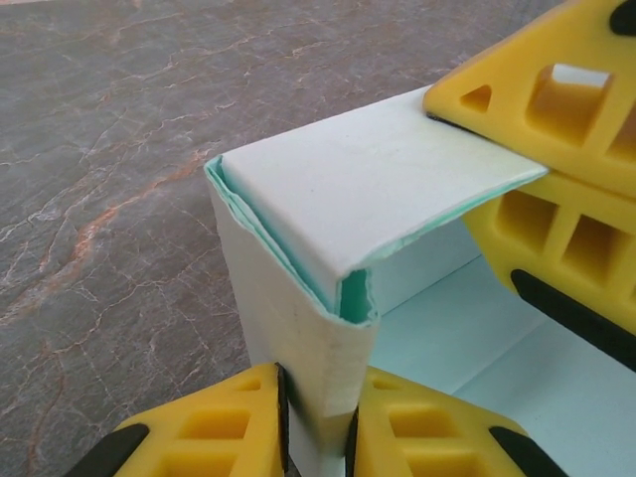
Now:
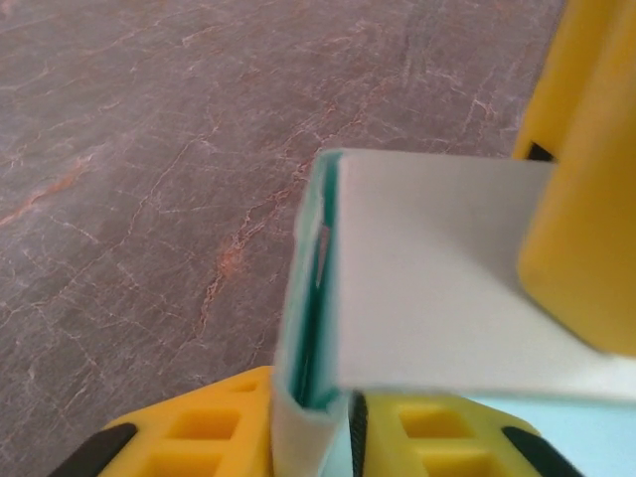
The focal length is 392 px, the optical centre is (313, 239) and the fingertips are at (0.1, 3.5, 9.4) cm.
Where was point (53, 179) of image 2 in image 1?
[173, 167]
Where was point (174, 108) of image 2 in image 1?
[283, 117]
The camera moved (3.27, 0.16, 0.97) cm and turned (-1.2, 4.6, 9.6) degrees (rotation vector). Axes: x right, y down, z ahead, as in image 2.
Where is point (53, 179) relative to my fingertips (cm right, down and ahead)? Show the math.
Same point in image 1: (173, 167)
Lens distortion: small
Without the rotation = (173, 167) rotated by (1.2, -4.6, -9.6) degrees = (125, 184)
Parallax in x = 125 - 53 = 72 px
Pixels from centre = 125 - 313 = -188 px
Depth = (focal length · move right - pixels from centre · move ahead) / parallax = (392 · 3.27 - (-188) · 0.97) / 72 = (1281.84 - (-182.36)) / 72 = 1464.2 / 72 = 20.3 cm
Right of the camera = (x - centre x) · depth / focal length = (53 - 313) · 20.3 / 392 = -13.5 cm
Down from the camera = (y - centre y) · depth / focal length = (179 - 239) · 20.3 / 392 = -3.1 cm
Offset = (right, down, depth) - fingertips = (-13.5, -3.1, 20.3) - (0.1, 3.5, 9.4) = (-13.6, -6.6, 10.9) cm
Between the fingers? no
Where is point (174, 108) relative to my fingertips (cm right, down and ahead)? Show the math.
Same point in image 1: (283, 117)
Lens distortion: small
Without the rotation = (283, 117) rotated by (1.2, -4.6, -9.6) degrees = (230, 116)
Parallax in x = 230 - 174 = 56 px
Pixels from centre = 230 - 313 = -83 px
Depth = (focal length · move right - pixels from centre · move ahead) / parallax = (392 · 3.27 - (-83) · 0.97) / 56 = (1281.84 - (-80.51)) / 56 = 1362.35 / 56 = 24.3 cm
Right of the camera = (x - centre x) · depth / focal length = (174 - 313) · 24.3 / 392 = -8.6 cm
Down from the camera = (y - centre y) · depth / focal length = (108 - 239) · 24.3 / 392 = -8.1 cm
Offset = (right, down, depth) - fingertips = (-8.6, -8.1, 24.3) - (0.1, 3.5, 9.4) = (-8.7, -11.6, 14.9) cm
Between the fingers? no
